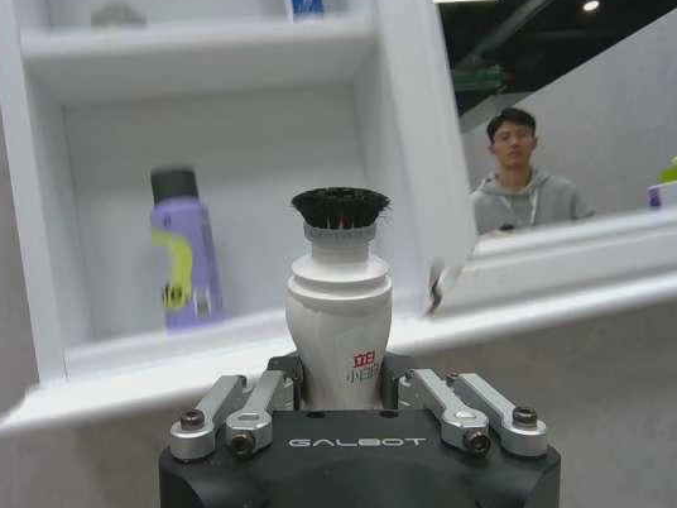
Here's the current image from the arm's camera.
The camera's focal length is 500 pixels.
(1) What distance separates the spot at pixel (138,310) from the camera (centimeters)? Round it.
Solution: About 42 cm from the camera.
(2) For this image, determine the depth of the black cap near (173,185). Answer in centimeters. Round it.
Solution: The camera is 36 cm from the black cap near (173,185).
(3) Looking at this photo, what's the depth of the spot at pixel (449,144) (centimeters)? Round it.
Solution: Looks like 38 cm.
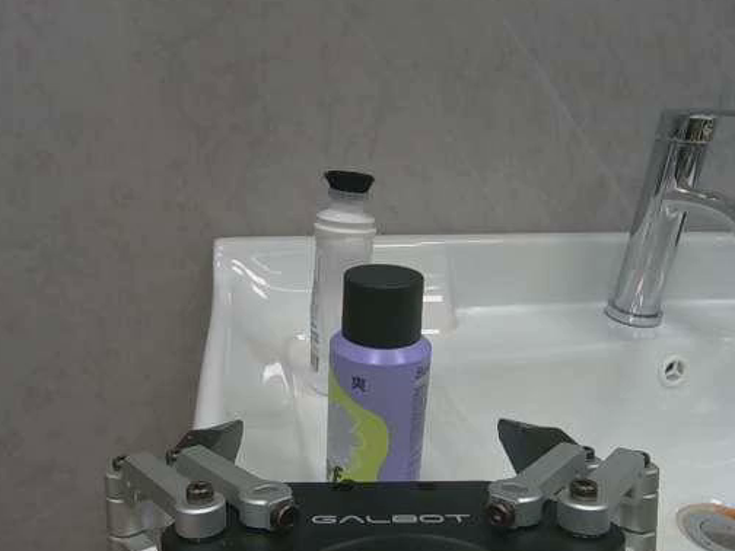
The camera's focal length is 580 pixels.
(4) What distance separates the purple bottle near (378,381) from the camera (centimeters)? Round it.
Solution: About 23 cm from the camera.
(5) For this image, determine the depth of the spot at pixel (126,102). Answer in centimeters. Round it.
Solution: The camera is 47 cm from the spot at pixel (126,102).
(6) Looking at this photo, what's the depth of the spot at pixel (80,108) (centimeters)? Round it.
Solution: Looks like 47 cm.
